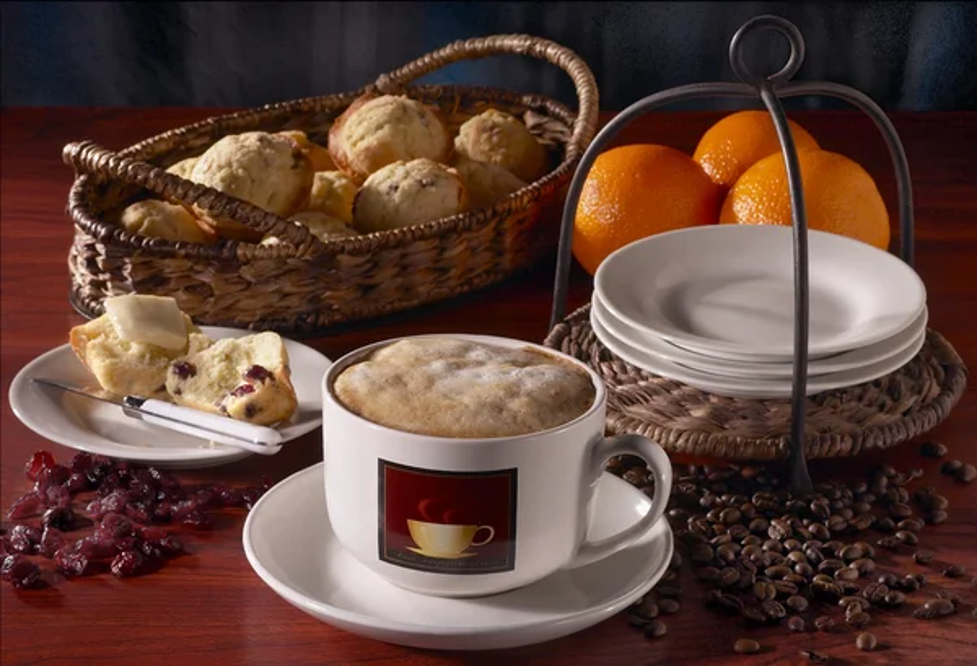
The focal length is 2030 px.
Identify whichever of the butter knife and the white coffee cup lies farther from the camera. The butter knife is more distant.
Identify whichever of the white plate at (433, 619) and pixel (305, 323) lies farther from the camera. Pixel (305, 323) is more distant.
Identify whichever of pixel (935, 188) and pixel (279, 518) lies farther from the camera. Pixel (935, 188) is more distant.
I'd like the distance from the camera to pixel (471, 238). That's 114.2cm.
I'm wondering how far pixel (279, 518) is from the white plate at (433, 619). Around 9.2cm.
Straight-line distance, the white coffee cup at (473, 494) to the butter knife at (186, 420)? About 22.0cm, straight-line.
